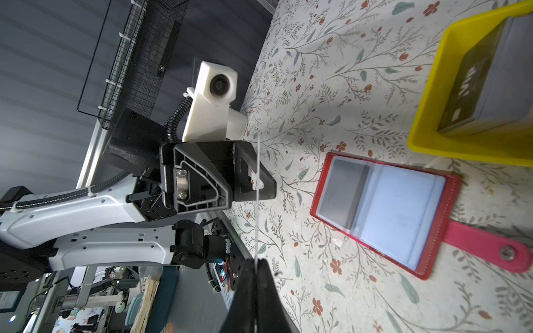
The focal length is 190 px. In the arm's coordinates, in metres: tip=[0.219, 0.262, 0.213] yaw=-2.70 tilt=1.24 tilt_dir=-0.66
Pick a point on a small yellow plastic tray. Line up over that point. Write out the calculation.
Small yellow plastic tray: at (432, 144)
Spot straight below the gripper: (409, 278)
Error right in the image ≈ 0.069 m
Error up in the image ≈ 0.111 m
Image right, in the arm's axes = (cos(yaw), sin(yaw)) = (cos(-2.70), sin(-2.70)) = (-0.904, -0.427)
Image up, in the arm's axes = (-sin(yaw), cos(yaw)) = (0.427, -0.904)
Move = error right × image right + error up × image up = 0.069 × (-0.904, -0.427) + 0.111 × (0.427, -0.904) = (-0.015, -0.130) m
Target = tip + move = (0.219, 0.262) + (-0.015, -0.130) = (0.204, 0.132) m
Distance to move = √((-0.015)² + (-0.130)²) = 0.131 m
Already lined up (within 0.02 m)? 0.131 ≥ 0.02, so no
